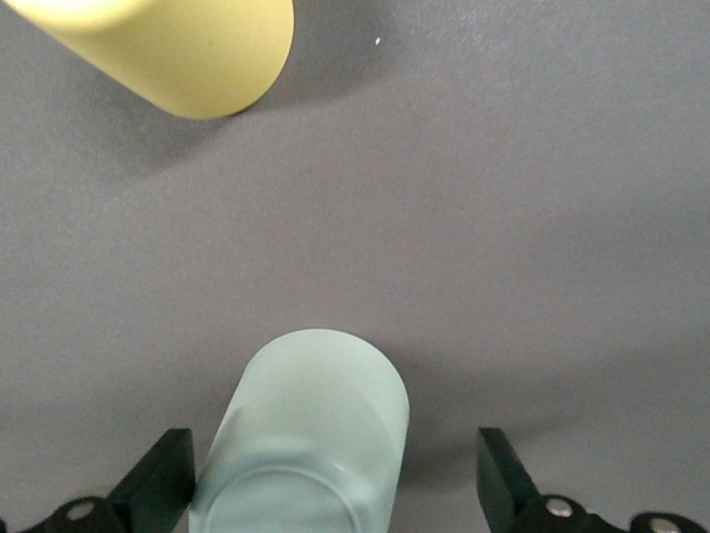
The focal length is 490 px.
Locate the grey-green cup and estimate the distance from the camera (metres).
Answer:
(312, 448), 0.124 metres

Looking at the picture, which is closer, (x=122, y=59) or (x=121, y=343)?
(x=122, y=59)

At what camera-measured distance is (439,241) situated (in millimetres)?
204

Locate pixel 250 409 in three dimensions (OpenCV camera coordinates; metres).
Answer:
(-0.031, 0.043, 0.145)

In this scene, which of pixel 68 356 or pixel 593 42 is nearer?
pixel 593 42

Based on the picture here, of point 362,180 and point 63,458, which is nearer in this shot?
point 362,180

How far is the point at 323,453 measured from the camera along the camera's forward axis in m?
0.124

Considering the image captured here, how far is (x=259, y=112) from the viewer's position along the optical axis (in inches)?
7.87

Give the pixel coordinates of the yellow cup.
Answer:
(166, 33)

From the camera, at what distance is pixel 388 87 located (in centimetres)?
19.6

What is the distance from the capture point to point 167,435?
0.142 meters

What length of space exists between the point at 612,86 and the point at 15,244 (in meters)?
0.259

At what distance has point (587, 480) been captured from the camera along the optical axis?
21.5 centimetres

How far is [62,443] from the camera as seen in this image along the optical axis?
22.3 centimetres

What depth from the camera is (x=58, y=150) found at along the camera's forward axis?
0.205m

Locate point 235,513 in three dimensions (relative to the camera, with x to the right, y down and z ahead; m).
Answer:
(-0.031, 0.064, 0.124)

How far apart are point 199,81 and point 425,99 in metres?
0.087

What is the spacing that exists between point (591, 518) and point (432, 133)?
14.6 cm

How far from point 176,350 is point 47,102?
4.61 inches
